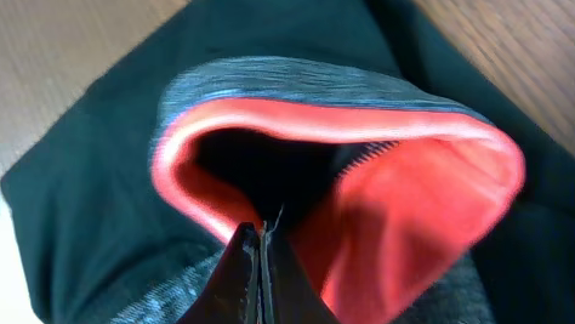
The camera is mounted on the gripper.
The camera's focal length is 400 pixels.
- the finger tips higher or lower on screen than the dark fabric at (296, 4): lower
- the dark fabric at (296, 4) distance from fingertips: 3.8 inches
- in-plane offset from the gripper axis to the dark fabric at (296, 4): right 0.6 inches and up 1.7 inches
